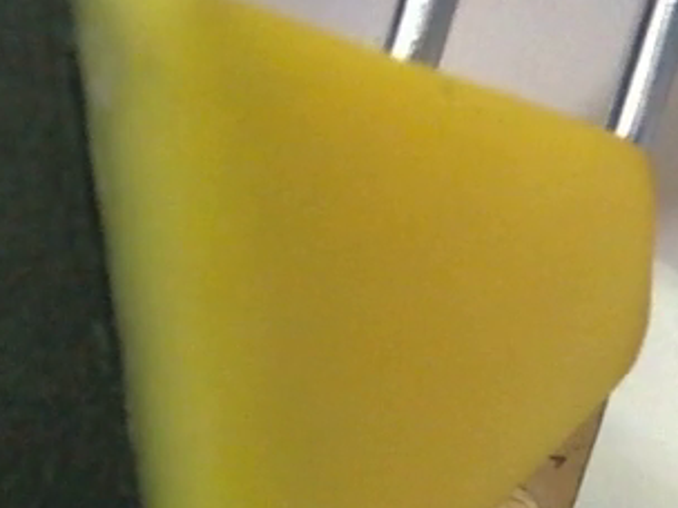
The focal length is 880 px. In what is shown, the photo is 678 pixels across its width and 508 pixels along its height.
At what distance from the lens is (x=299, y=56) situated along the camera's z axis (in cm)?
3.5

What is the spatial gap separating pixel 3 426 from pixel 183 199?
1.1 centimetres

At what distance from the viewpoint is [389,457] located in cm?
4.2

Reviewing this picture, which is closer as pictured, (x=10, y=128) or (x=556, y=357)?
(x=10, y=128)

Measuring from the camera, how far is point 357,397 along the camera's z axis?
0.039 m

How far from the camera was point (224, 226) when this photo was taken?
33 millimetres

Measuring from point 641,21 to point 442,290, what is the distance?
0.073 m

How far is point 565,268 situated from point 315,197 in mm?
21

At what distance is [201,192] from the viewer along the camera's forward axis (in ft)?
0.107

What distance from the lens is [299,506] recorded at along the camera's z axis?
3.7cm

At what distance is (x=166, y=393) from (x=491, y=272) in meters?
0.020

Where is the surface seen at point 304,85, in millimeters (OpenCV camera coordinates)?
(-1, -6, 35)

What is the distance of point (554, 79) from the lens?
11.2cm

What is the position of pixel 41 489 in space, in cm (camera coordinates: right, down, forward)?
(-1.1, 0.9, 3.2)

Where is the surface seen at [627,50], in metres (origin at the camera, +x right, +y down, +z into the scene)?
(0.033, -0.023, 0.104)

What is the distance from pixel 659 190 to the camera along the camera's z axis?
102 mm

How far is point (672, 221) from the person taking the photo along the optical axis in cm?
10.0
